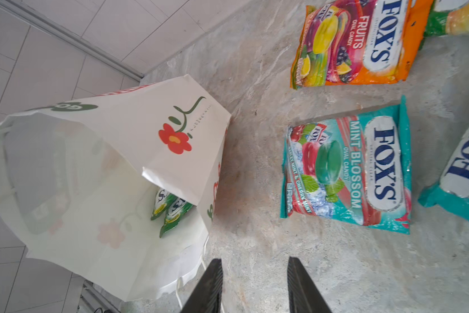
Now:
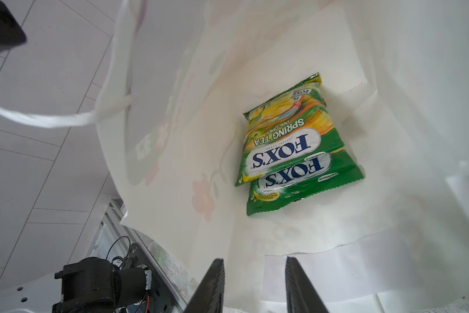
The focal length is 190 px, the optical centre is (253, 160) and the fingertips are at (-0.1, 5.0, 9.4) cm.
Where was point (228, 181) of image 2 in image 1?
[144, 218]
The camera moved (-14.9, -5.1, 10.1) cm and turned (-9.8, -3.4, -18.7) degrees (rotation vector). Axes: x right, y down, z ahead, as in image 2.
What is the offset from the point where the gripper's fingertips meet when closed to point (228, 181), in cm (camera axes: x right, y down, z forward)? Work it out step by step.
In image 1: (144, 218)
Lens distortion: small
Without the rotation = (144, 218) rotated by (9.8, 3.4, 18.7) degrees = (153, 149)
Parallax in x = 153 − 228 = -75 px
Pixels from centre = 153 − 253 = -100 px
Depth = (focal length × move right − pixels from centre × move ahead) ÷ parallax = (190 × (-14.9) − (-100) × 10.1) ÷ (-75) = (-2831 − (-1010)) ÷ (-75) = -1821 ÷ (-75) = 24.3 cm
Right of the camera ≈ -3.3 cm
Down from the camera ≈ 2.5 cm
From the fingertips = (right, down, depth) − fingertips = (-3.3, 2.5, 24.3) − (-0.1, 5.0, 9.4) = (-3.2, -2.5, 14.9) cm
Between the fingers? no
